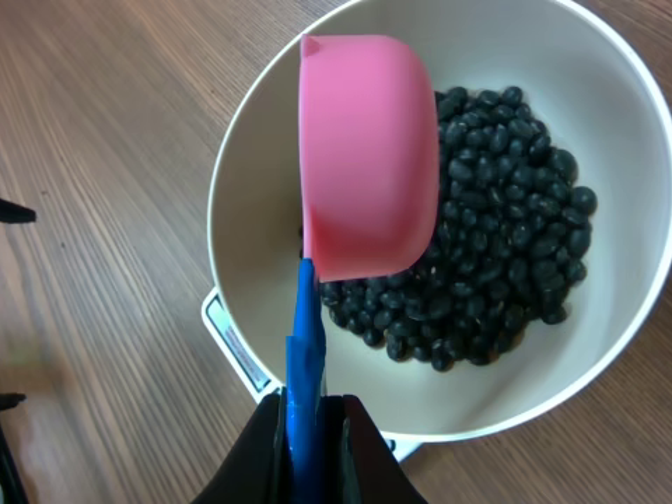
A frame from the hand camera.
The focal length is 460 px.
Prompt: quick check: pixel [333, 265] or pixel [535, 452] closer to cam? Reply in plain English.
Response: Pixel [333, 265] is closer to the camera.

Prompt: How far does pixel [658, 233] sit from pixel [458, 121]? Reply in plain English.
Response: Looks like 9.5cm.

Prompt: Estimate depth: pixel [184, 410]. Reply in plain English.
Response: The depth is 31.9cm.

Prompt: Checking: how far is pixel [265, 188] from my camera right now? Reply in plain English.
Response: 22.0cm from the camera.

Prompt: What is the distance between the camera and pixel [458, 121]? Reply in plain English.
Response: It's roughly 20.4cm from the lens.

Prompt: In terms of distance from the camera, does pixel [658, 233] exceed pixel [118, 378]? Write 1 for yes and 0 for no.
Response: 0

